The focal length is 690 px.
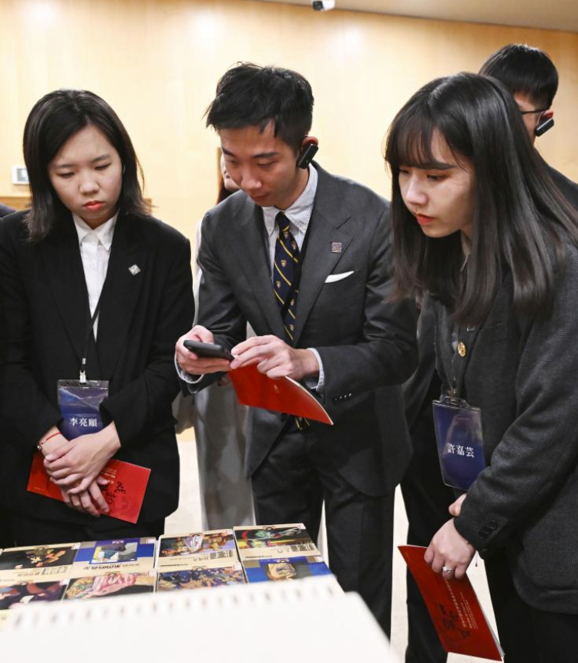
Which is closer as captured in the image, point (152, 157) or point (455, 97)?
point (455, 97)

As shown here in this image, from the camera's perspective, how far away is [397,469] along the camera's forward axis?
5.92 feet

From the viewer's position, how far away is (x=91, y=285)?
5.85 feet

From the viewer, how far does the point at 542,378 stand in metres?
1.12

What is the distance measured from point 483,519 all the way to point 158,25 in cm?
469

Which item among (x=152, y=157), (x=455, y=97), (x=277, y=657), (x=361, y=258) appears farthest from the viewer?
(x=152, y=157)

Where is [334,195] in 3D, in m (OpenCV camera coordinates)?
(0.11, -0.34, 1.74)

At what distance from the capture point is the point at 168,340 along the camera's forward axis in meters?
1.83

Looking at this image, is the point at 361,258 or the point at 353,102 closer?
the point at 361,258

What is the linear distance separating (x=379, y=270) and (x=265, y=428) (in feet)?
1.66

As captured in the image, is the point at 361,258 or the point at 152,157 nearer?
the point at 361,258

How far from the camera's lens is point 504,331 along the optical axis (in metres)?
1.20

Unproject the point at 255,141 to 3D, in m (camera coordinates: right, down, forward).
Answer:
(-0.08, -0.44, 1.61)

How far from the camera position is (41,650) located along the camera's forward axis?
0.34 m

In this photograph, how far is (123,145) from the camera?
1796 mm

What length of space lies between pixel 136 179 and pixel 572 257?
117 centimetres

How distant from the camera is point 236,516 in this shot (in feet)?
8.00

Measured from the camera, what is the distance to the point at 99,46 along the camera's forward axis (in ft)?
15.9

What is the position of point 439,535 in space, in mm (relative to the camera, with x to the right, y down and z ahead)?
(279, 378, 1279)

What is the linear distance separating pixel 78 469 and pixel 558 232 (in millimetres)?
1209

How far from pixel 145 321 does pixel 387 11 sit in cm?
451

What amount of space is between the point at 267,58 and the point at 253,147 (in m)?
3.94

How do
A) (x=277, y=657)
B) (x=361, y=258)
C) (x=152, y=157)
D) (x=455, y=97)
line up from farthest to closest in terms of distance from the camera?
(x=152, y=157), (x=361, y=258), (x=455, y=97), (x=277, y=657)
